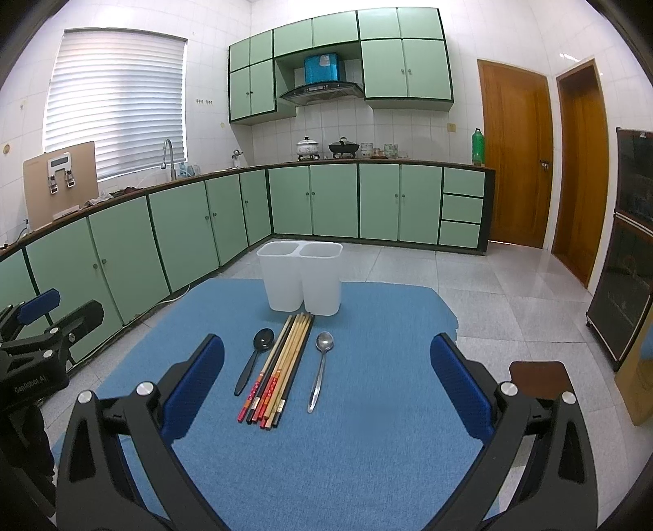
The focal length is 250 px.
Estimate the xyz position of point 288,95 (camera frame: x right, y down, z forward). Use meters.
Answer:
(-0.385, -1.677, 2.013)

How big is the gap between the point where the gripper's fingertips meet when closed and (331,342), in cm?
26.4

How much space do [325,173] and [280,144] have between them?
98.4 centimetres

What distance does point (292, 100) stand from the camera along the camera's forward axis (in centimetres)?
216.8

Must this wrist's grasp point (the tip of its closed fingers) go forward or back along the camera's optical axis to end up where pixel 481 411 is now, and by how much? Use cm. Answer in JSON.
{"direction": "back", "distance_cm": 6.9}

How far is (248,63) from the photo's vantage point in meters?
1.947

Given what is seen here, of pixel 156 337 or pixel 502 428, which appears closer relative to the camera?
pixel 502 428

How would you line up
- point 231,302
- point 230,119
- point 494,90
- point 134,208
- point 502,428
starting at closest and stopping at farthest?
1. point 502,428
2. point 231,302
3. point 134,208
4. point 494,90
5. point 230,119

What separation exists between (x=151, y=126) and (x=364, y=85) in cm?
188.3

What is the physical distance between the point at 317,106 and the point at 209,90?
1.216 m

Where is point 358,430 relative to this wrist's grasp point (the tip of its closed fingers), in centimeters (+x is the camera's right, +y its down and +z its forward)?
(3.4, 15.1, 11.3)

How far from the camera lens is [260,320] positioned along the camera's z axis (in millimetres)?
453

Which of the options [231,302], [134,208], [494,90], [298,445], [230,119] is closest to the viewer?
[298,445]

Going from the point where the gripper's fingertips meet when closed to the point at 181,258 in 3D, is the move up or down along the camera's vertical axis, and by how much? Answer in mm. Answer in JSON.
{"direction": "up", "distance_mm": 98}

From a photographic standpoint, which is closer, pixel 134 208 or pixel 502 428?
pixel 502 428

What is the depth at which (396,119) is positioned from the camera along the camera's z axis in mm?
2163

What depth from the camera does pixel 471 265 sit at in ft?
5.796

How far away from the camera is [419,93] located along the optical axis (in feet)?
5.341

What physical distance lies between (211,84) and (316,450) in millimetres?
2992

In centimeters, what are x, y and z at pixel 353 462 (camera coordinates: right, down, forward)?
(2.7, 20.6, 20.4)

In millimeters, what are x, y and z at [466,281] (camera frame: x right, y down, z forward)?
(971, 97, 1557)

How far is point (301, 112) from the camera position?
2446mm

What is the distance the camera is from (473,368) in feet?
0.246

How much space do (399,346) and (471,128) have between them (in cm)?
253.0

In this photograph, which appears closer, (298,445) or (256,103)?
(298,445)

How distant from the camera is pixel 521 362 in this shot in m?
0.576

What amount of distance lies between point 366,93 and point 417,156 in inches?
32.95
